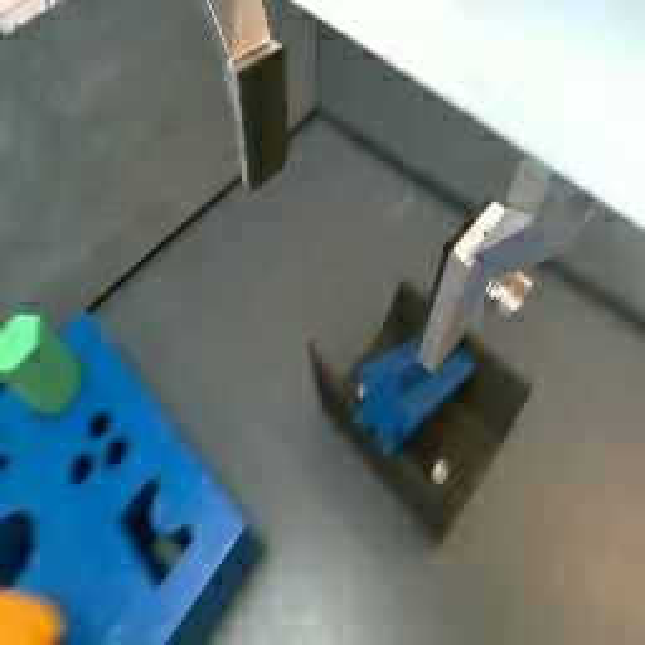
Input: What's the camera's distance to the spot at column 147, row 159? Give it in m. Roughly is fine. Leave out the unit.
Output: 0.44
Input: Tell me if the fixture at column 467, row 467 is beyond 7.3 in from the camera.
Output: Yes.
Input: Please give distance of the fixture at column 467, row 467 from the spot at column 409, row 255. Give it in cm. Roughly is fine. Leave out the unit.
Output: 17
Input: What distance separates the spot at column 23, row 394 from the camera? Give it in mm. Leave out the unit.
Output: 295
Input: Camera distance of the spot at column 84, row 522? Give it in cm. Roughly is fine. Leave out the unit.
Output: 27
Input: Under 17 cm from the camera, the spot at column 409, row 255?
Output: No.
